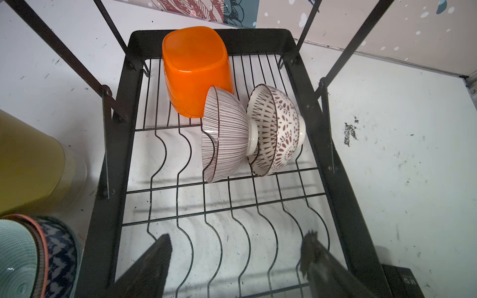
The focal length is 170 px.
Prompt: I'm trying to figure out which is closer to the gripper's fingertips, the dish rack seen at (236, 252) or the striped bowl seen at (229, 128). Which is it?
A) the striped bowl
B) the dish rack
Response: A) the striped bowl

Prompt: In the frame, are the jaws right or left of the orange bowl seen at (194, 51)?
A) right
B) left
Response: A) right

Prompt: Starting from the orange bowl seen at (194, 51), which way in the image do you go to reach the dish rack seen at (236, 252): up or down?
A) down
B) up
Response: A) down

